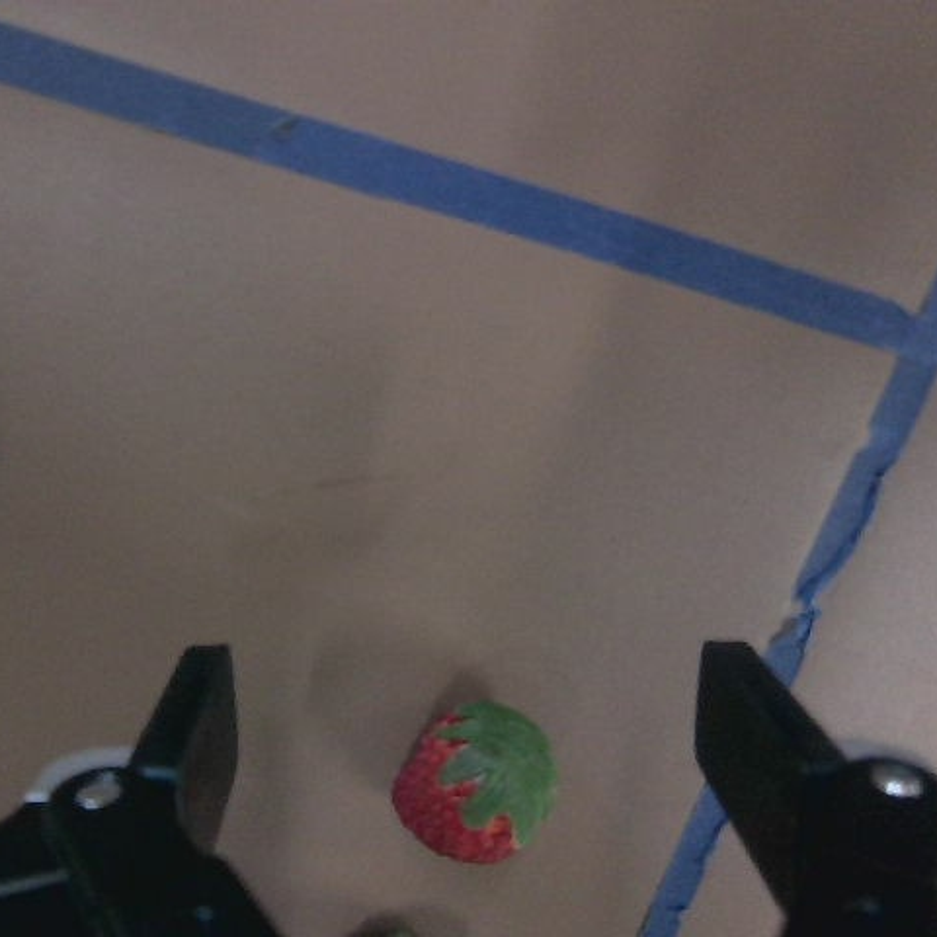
[request] What is the forward (approach-axis) distance from the jaw tips to the strawberry?
[reply] About 2.0 cm.
[request] Is the robot's tool lined up with the strawberry, allowing 5 cm of error? Write 1 for yes and 0 for no.
[reply] 1
